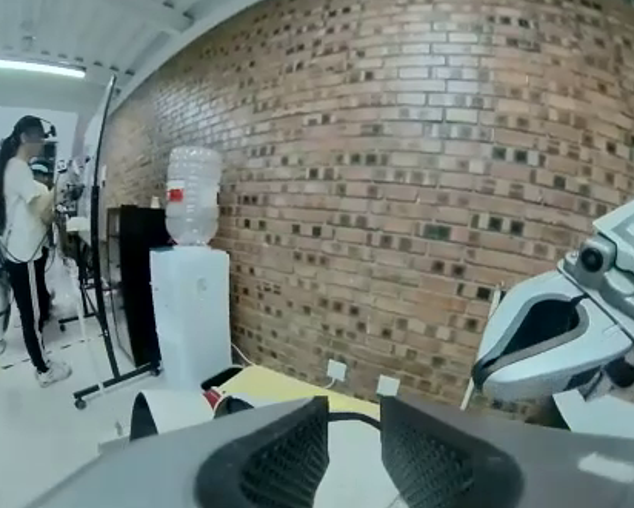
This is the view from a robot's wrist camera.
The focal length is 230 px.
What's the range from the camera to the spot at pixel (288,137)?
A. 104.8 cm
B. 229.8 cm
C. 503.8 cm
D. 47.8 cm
A
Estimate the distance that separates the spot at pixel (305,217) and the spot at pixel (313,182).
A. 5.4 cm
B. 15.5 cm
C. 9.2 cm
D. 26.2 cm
B
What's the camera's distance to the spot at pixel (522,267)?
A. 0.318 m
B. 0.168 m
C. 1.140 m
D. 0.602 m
D
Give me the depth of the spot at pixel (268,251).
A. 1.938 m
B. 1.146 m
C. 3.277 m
B
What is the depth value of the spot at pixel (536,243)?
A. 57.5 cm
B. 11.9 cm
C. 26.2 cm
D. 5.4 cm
A
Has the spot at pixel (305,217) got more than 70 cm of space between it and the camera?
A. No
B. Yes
B
